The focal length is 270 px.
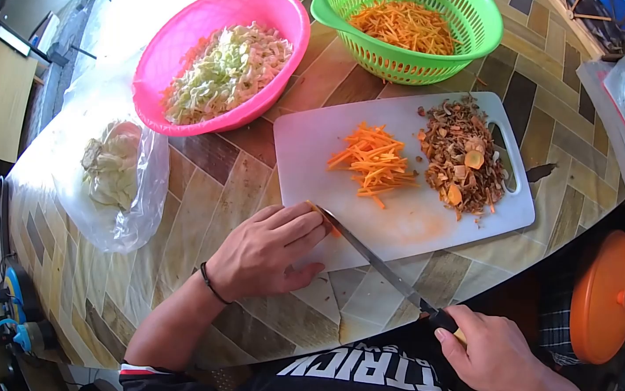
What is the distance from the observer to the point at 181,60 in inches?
14.11

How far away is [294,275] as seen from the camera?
0.932ft

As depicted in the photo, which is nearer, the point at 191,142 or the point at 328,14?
the point at 328,14

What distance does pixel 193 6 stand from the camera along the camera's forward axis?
1.015ft

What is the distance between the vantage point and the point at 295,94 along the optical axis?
355 mm

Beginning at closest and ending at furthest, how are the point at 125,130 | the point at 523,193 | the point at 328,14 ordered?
the point at 328,14 < the point at 523,193 < the point at 125,130

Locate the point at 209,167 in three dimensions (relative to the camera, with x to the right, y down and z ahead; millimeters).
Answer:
(-139, -38, 347)

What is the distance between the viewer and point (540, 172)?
0.969 feet

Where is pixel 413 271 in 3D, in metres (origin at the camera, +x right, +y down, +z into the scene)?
(0.119, 0.090, 0.296)

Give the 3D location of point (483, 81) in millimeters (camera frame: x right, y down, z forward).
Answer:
(258, -180, 328)

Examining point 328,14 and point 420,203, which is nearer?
point 328,14

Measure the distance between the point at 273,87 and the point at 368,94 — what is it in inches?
5.71

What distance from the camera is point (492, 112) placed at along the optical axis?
1.025ft

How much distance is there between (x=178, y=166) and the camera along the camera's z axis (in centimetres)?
35.5

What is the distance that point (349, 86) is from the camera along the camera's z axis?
349 millimetres

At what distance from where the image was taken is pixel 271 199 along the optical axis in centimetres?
33.2

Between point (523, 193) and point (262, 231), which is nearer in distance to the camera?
point (262, 231)

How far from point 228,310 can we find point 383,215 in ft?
0.744

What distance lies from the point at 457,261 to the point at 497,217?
78 mm

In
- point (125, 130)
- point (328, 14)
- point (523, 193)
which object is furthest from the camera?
point (125, 130)

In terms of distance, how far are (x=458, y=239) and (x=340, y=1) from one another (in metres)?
0.354

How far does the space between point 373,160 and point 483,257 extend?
18.9 centimetres

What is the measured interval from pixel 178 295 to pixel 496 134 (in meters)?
0.460
